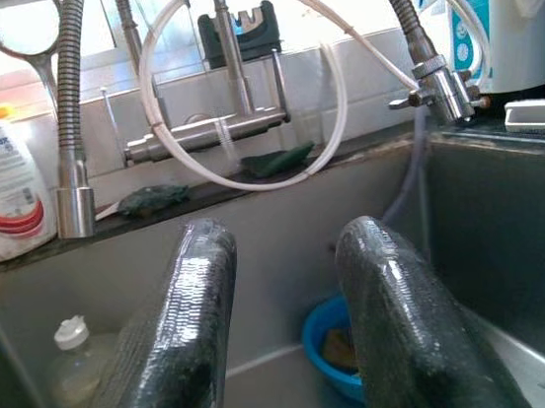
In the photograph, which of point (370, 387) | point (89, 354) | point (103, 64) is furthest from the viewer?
point (103, 64)

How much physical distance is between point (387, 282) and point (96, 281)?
0.383m

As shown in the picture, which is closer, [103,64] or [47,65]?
[47,65]

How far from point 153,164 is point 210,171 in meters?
0.067

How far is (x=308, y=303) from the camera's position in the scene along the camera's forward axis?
18.89 inches

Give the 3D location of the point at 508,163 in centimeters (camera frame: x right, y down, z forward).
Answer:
(22.0, -3.8, 36.9)

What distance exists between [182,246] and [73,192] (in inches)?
7.72

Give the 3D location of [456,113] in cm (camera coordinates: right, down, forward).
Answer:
(14.1, -6.9, 30.5)

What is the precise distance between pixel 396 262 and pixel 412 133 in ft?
1.456

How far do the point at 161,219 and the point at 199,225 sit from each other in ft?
1.053

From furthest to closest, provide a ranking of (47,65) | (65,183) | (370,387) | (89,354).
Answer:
(47,65), (89,354), (65,183), (370,387)

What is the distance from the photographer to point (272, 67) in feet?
1.489

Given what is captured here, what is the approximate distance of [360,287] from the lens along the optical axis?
0.275ft

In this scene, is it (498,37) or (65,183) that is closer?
(65,183)

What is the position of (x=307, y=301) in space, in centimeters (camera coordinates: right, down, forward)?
(4.3, 12.0, 47.9)

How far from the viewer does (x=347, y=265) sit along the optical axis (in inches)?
3.78

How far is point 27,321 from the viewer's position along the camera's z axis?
377 millimetres

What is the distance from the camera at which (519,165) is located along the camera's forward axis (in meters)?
0.359

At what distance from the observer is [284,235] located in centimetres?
45.1

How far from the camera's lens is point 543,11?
38.6 centimetres

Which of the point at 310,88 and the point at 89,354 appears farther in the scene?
the point at 310,88

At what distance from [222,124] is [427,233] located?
29.5cm

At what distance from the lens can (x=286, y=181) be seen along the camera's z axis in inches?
16.52
